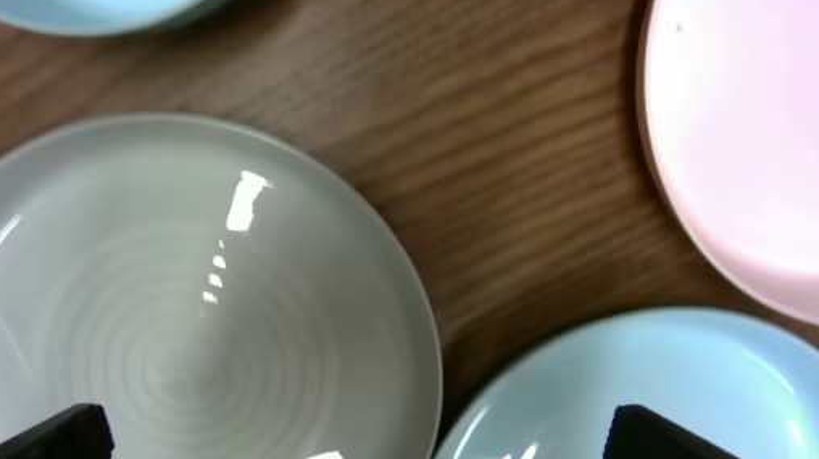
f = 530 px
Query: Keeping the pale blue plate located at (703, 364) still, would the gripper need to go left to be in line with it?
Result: No
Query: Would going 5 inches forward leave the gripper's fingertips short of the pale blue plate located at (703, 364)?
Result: No
